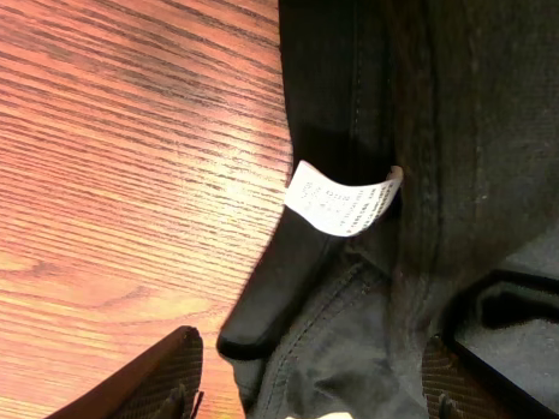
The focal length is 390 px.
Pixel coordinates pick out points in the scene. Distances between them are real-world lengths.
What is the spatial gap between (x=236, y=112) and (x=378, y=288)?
0.250 feet

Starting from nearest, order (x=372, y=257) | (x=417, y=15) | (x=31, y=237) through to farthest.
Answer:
1. (x=417, y=15)
2. (x=372, y=257)
3. (x=31, y=237)

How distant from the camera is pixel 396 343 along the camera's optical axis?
0.465 feet

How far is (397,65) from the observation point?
0.310 ft

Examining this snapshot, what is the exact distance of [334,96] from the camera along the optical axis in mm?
103

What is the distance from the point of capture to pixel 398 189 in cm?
11.1

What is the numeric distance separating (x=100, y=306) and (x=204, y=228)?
0.225 feet

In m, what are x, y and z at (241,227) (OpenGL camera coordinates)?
(-0.013, -0.006, -0.136)

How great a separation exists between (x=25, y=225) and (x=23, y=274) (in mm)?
28

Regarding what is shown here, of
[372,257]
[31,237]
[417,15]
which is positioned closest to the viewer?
[417,15]

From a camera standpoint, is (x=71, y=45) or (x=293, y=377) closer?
(x=71, y=45)

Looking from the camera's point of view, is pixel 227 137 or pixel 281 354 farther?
pixel 281 354

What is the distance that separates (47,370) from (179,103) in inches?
6.73

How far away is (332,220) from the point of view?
0.387ft

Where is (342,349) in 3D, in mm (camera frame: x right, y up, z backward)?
(25, -56, -154)

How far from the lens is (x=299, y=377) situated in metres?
0.171

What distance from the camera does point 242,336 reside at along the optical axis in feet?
0.557

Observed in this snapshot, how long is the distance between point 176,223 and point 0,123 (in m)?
0.059

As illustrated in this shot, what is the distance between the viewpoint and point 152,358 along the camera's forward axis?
0.250 feet

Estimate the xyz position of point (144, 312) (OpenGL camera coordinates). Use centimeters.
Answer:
(-5.6, -4.4, -17.0)

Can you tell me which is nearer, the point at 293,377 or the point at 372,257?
the point at 372,257

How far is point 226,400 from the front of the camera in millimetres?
207

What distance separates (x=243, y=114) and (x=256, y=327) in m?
0.092
